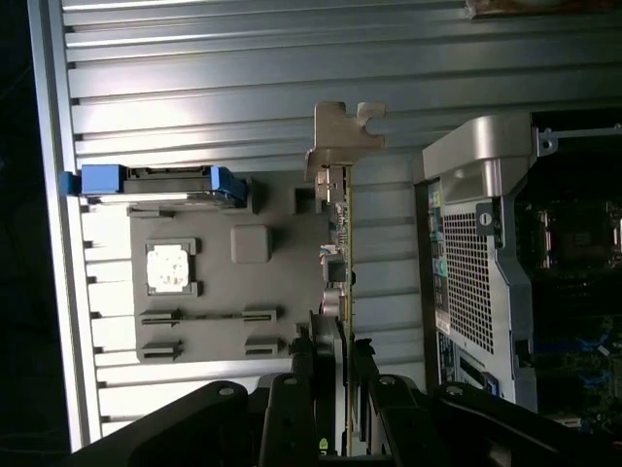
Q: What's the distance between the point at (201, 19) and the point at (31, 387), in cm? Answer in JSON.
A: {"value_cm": 140.2}
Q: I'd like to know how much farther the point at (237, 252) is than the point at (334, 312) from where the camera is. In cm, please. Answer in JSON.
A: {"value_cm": 12.3}
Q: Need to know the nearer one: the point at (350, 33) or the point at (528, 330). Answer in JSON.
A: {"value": "point at (528, 330)"}
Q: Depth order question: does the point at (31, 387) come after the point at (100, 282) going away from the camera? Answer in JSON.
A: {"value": true}
